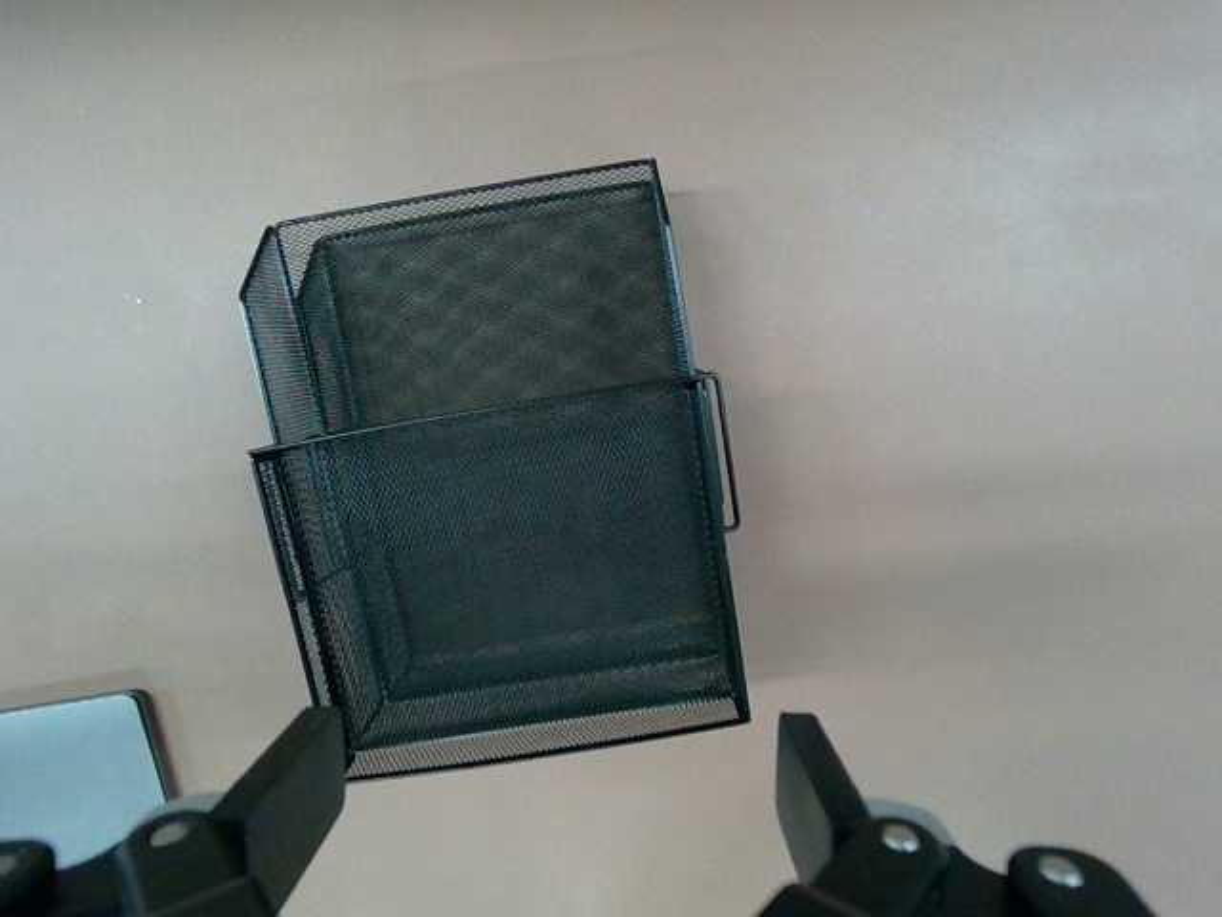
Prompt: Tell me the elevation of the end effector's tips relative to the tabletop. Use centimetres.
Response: approximately 39.1 cm

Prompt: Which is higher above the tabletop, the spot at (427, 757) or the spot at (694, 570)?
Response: the spot at (427, 757)

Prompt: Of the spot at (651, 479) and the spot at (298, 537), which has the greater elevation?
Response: the spot at (298, 537)

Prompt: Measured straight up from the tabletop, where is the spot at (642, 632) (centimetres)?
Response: approximately 2.4 cm

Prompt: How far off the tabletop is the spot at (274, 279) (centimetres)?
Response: approximately 8.3 cm

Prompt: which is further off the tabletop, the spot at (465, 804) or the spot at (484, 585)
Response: the spot at (484, 585)

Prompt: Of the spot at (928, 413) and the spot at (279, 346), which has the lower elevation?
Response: the spot at (928, 413)

